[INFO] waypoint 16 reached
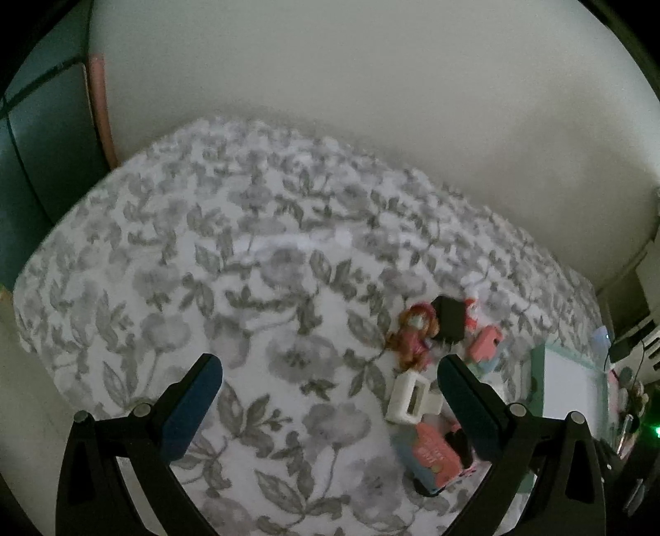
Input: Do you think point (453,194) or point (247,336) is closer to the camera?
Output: point (247,336)
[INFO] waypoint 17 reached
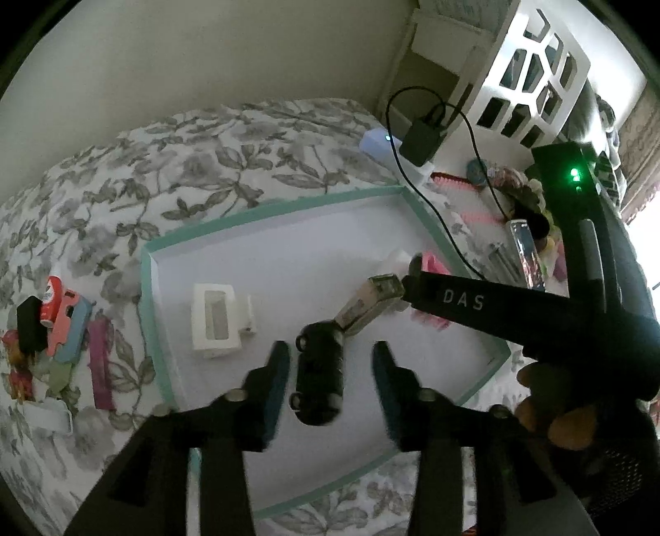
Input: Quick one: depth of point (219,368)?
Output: 6.9 in
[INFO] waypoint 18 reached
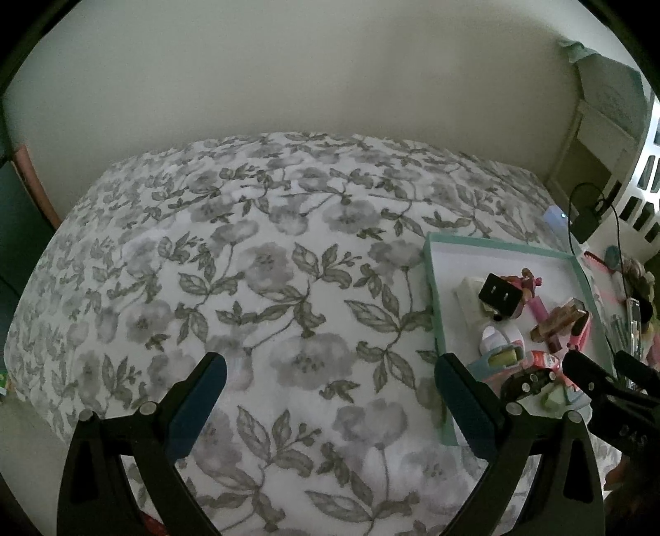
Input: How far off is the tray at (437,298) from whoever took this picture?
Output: 9.2 in
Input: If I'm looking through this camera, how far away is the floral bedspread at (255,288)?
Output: 10.7 in
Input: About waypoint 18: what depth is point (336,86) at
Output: 16.7 in
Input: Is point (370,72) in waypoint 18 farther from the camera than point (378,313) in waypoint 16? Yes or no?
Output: yes
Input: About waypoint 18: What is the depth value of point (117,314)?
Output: 9.9 in
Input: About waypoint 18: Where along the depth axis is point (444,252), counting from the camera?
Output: 11.6 in
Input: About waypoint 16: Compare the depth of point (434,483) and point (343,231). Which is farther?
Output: point (343,231)
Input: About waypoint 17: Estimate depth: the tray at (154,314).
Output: 6.5 in
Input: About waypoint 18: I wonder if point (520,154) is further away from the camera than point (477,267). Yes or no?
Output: yes
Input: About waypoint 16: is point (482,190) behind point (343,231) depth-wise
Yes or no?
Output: yes
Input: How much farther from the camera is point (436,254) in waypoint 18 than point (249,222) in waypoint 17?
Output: 2.7 in
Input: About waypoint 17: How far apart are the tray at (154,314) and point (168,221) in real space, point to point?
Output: 4.4 in
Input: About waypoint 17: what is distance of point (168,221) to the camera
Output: 8.8 in
